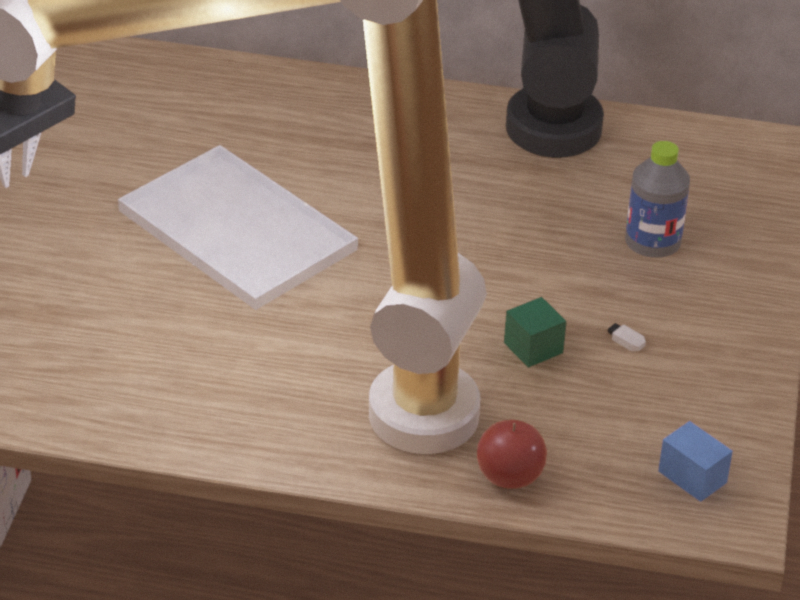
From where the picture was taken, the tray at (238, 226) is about 8.2ft away.
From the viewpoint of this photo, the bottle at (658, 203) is 8.0ft away.
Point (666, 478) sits 7.3ft from the camera.
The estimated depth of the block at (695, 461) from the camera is 7.1ft.
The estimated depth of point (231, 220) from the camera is 8.2ft.
